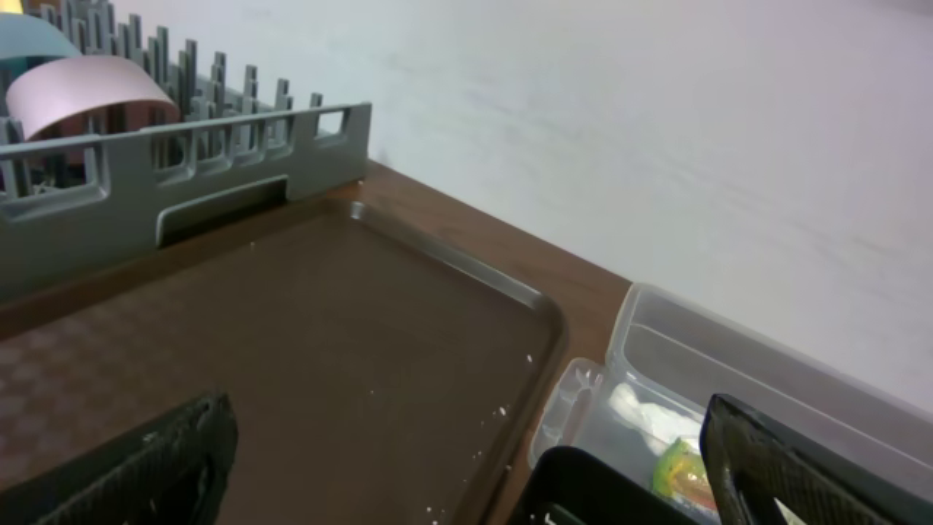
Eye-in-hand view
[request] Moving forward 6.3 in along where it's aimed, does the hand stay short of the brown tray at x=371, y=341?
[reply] yes
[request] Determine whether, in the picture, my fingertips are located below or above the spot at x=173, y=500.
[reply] above
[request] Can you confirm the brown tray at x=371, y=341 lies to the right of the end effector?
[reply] no
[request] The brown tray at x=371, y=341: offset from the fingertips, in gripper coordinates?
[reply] left 2.8 in; down 5.4 in; forward 9.2 in
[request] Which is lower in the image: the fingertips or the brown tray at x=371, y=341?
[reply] the fingertips
